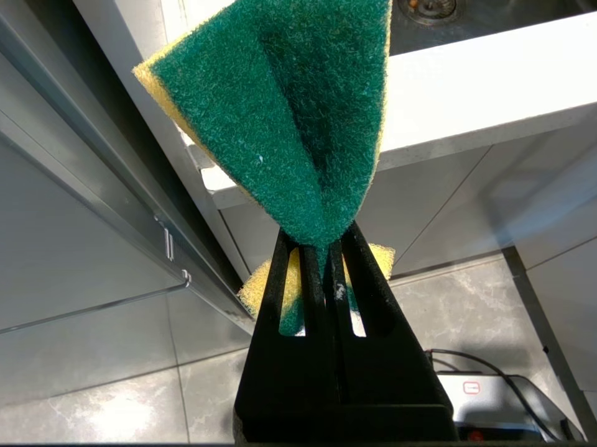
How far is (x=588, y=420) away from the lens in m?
0.956

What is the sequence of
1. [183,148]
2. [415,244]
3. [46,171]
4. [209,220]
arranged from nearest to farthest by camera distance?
1. [46,171]
2. [183,148]
3. [209,220]
4. [415,244]

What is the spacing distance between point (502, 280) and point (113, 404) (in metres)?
1.080

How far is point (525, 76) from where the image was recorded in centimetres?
39.2

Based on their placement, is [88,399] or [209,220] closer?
[209,220]

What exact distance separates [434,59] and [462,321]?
828 mm

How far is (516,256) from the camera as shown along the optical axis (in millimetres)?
1078

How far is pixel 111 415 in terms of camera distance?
3.341ft

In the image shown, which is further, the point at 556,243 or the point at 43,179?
the point at 556,243

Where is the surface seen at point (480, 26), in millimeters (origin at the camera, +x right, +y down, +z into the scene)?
(313, -341, 708)

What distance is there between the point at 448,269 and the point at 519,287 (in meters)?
0.185

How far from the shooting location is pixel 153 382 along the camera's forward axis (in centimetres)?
104.7

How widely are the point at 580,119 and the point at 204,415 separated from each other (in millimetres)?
1013

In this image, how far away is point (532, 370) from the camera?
101.3 centimetres

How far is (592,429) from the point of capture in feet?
3.113

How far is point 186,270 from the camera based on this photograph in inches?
15.80

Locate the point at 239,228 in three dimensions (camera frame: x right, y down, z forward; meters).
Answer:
(-0.070, 0.006, 0.475)

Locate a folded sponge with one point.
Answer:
(284, 118)
